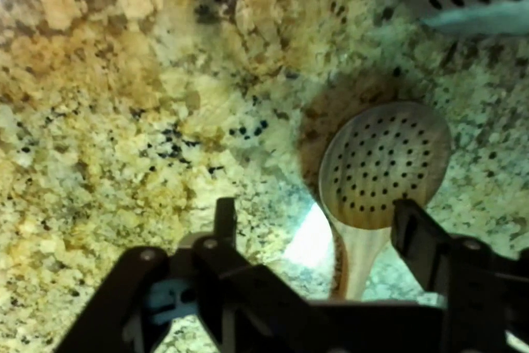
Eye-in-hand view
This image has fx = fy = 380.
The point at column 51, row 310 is 0 in above the counter.
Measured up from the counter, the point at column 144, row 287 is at 5 in.
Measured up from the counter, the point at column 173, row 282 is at 5 in.
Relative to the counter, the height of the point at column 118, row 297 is 5 in.
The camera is 8 in above the counter.
